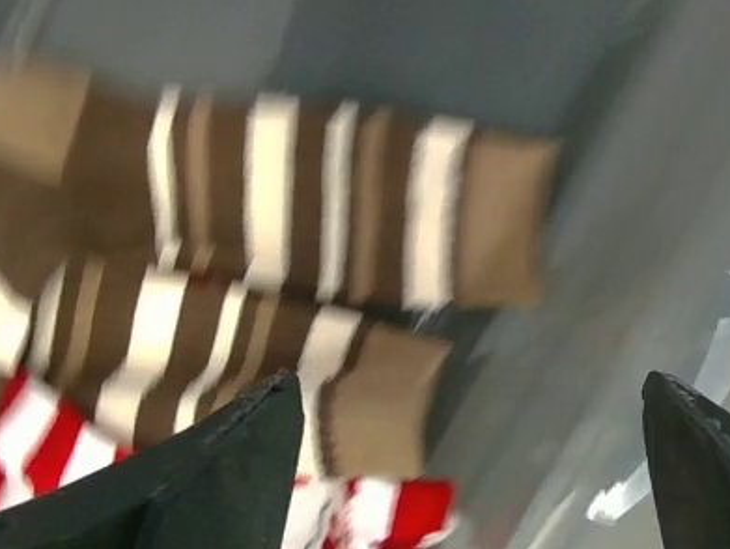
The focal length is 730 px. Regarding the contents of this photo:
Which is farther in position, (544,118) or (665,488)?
(544,118)

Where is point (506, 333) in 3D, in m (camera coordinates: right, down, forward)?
(0.059, 0.025, 0.299)

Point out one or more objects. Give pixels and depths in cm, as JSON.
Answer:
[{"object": "red-and-white striped sock", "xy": [17, 441], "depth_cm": 27.2}]

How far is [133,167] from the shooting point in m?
0.28

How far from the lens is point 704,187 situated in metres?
0.29

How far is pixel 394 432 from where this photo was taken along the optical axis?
0.850 feet

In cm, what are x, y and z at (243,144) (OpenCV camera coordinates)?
(-4.5, -4.9, 28.4)

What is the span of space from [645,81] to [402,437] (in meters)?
0.17

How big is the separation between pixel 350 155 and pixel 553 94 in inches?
3.31

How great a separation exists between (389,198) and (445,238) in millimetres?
27

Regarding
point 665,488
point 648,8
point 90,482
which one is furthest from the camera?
point 648,8

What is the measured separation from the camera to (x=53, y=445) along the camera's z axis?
27.0 centimetres

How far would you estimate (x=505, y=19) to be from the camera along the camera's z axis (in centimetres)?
28.2

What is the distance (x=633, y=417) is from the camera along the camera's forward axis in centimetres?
30.1

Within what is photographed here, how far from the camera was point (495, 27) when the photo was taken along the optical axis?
11.12 inches

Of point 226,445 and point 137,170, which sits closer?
point 226,445

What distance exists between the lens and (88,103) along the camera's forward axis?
0.934ft

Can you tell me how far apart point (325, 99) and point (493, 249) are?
0.287 ft
